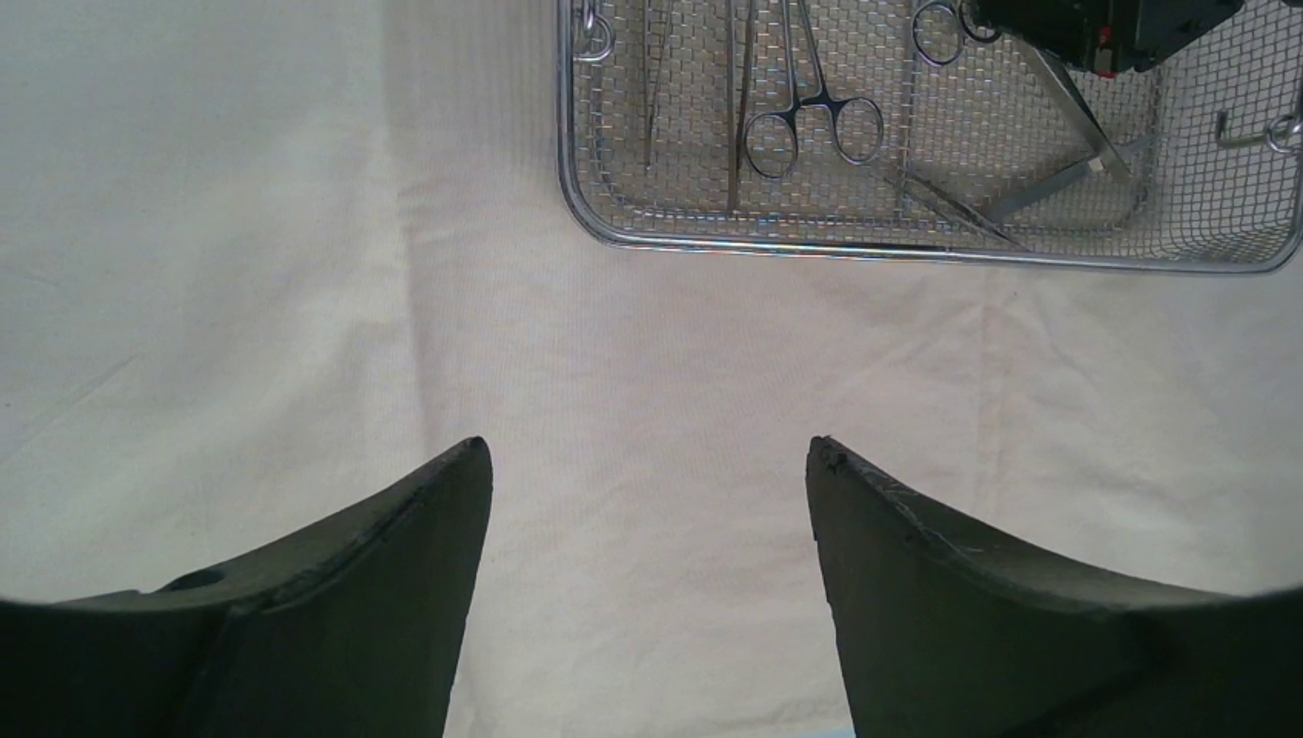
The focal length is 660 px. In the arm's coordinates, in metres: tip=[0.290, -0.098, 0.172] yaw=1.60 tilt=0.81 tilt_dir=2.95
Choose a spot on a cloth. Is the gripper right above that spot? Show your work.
Cloth: pixel (314, 295)
Going straight down, the gripper lands at: (575, 377)
Offset right in the picture ≈ -0.108 m
Offset up in the picture ≈ 0.038 m
Picture right, in the arm's axes = (cos(yaw), sin(yaw)) = (cos(1.60), sin(1.60)) = (-0.029, 1.000)
Picture up, in the arm's axes = (-sin(yaw), cos(yaw)) = (-1.000, -0.029)
Move = offset right × picture right + offset up × picture up = -0.108 × (-0.029, 1.000) + 0.038 × (-1.000, -0.029) = (-0.035, -0.109) m
Goal = tip + move = (0.290, -0.098) + (-0.035, -0.109) = (0.255, -0.207) m
Length of the move = √((-0.035)² + (-0.109)²) = 0.114 m
Lined up (within 0.02 m)? 0.114 ≥ 0.02, so no
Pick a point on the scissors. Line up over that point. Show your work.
Scissors: pixel (821, 100)
Going straight down, the gripper lands at: (575, 377)
Offset right in the picture ≈ 0.119 m
Offset up in the picture ≈ 0.129 m
Picture right, in the arm's axes = (cos(yaw), sin(yaw)) = (cos(1.60), sin(1.60)) = (-0.029, 1.000)
Picture up, in the arm's axes = (-sin(yaw), cos(yaw)) = (-1.000, -0.029)
Move = offset right × picture right + offset up × picture up = 0.119 × (-0.029, 1.000) + 0.129 × (-1.000, -0.029) = (-0.132, 0.115) m
Goal = tip + move = (0.290, -0.098) + (-0.132, 0.115) = (0.158, 0.017) m
Length of the move = √((-0.132)² + 0.115²) = 0.175 m
Lined up before moving (within 0.02 m)? 0.175 ≥ 0.02, so no
